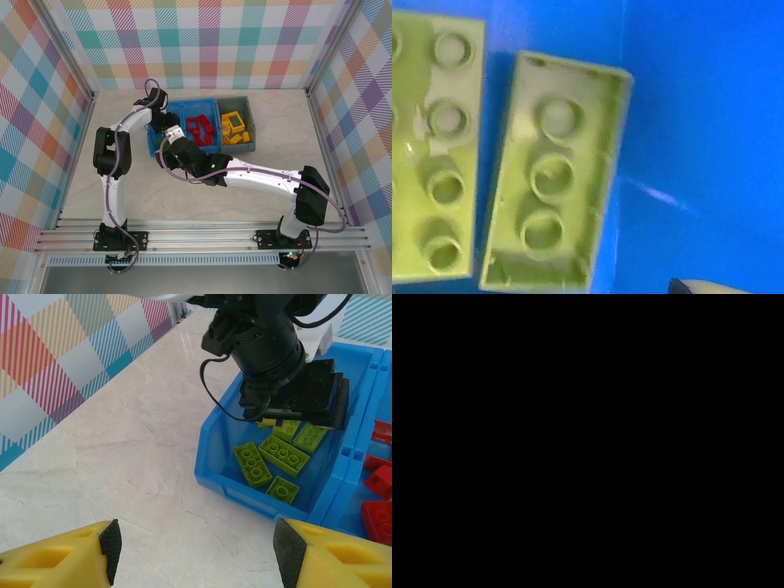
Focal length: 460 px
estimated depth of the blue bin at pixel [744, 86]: 107 millimeters.
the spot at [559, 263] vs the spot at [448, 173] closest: The spot at [448, 173].
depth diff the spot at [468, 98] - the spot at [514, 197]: -22 millimeters.
